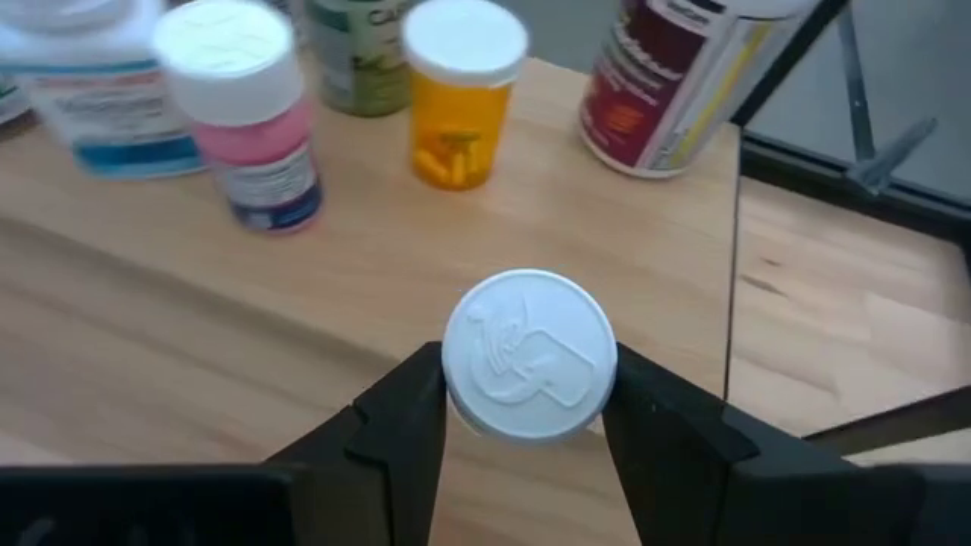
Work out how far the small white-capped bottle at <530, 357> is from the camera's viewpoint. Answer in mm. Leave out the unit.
91

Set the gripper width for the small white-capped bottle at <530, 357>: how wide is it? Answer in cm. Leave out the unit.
3.3

